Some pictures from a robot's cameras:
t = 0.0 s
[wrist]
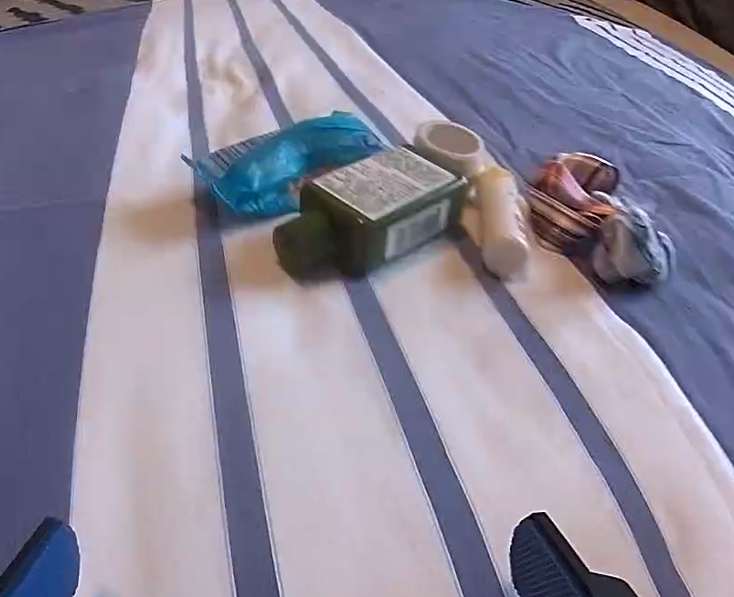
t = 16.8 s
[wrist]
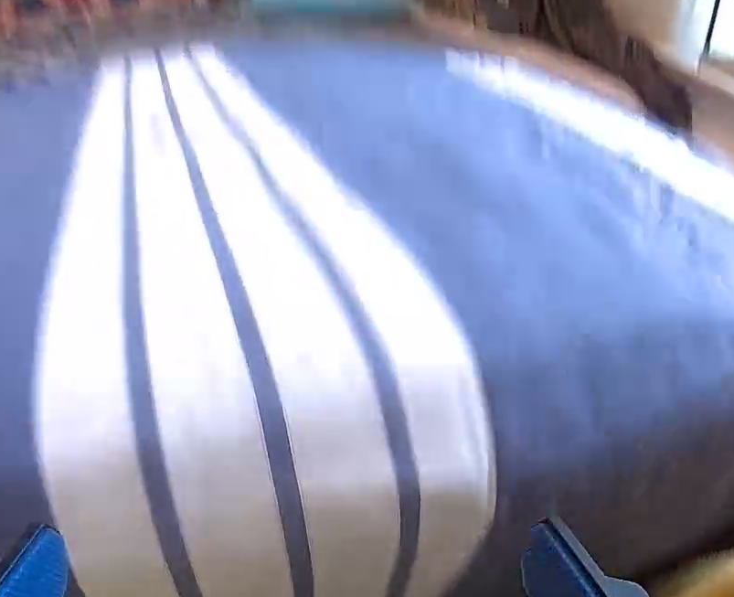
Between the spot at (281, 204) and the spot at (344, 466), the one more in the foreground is the spot at (344, 466).
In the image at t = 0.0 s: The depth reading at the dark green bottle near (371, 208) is 20 centimeters.
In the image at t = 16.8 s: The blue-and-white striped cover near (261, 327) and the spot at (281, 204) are 14 centimeters apart.
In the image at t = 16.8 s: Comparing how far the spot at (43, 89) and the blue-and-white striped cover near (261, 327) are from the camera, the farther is the spot at (43, 89).
